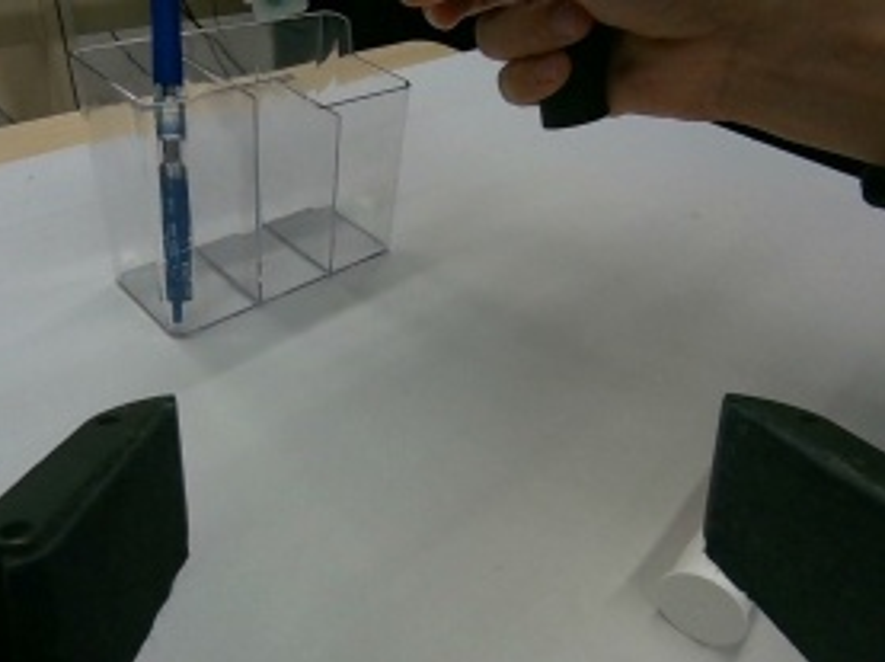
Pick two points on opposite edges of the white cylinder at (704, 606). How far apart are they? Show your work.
Real size ≈ 2.9 cm
Edge pixels: (676, 564), (730, 644)
Size in pixels = √((730 − 676)² + (644 − 564)²) = 97 px
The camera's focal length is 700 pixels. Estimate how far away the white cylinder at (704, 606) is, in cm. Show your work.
Distance from the camera = focal length × real size ÷ size in pixels = 700 × 2.9 ÷ 97 = 20.9 cm
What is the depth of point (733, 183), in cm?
46.7
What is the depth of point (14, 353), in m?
0.279
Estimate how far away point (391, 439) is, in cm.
26.5
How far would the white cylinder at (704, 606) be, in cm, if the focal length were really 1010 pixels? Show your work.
Distance from the camera = focal length × real size ÷ size in pixels = 1010 × 2.9 ÷ 97 = 30.2 cm
